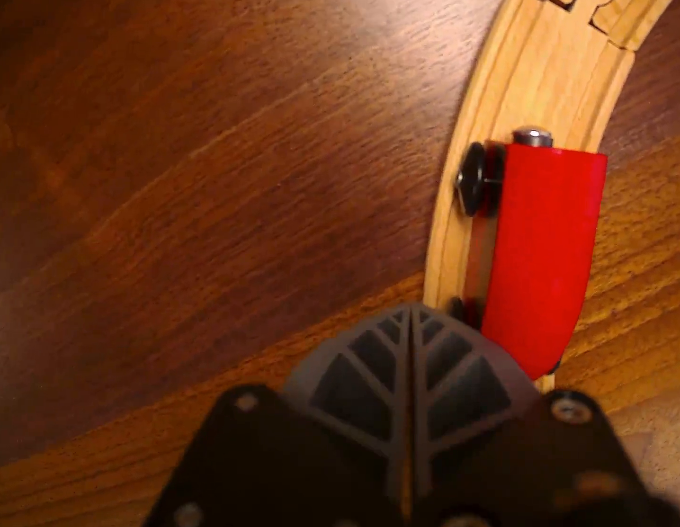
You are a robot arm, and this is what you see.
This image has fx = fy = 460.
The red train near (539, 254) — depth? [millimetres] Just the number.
95
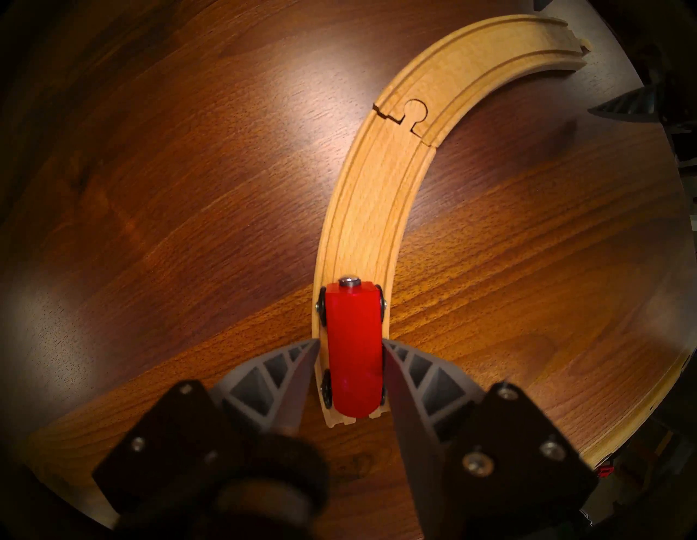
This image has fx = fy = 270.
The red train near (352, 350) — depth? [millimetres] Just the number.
117
